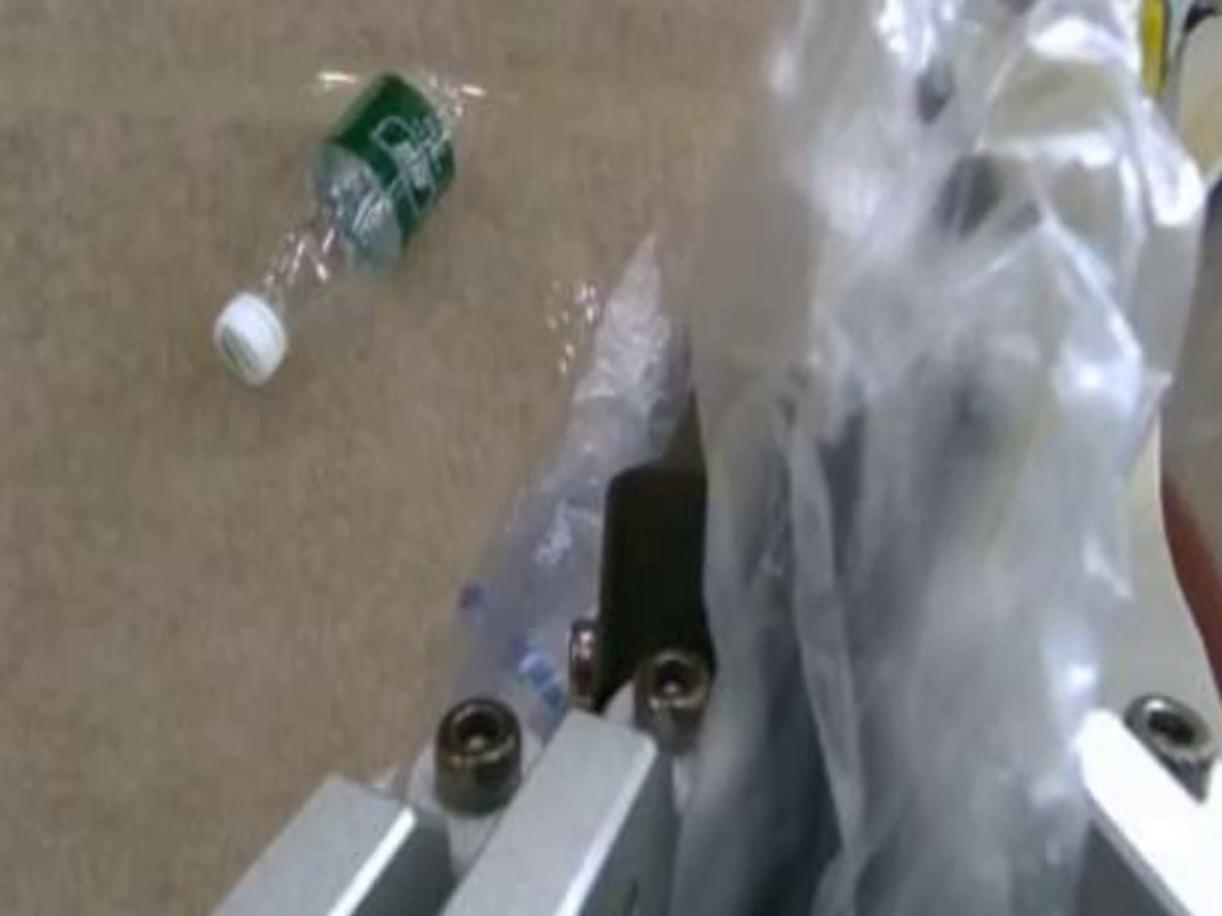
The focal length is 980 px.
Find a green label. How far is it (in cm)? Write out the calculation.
Position in the image: (393, 129)
Endpoints: (373, 174), (442, 123)
Apparent size = √((442 - 373)² + (174 - 123)²) = 86 px
Real size ≈ 4.6 cm
Depth = focal length × real size / apparent size = 980 × 4.6 / 86 = 52.4 cm
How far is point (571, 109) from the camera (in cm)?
61.4
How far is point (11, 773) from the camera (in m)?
0.391
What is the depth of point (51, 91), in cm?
48.2
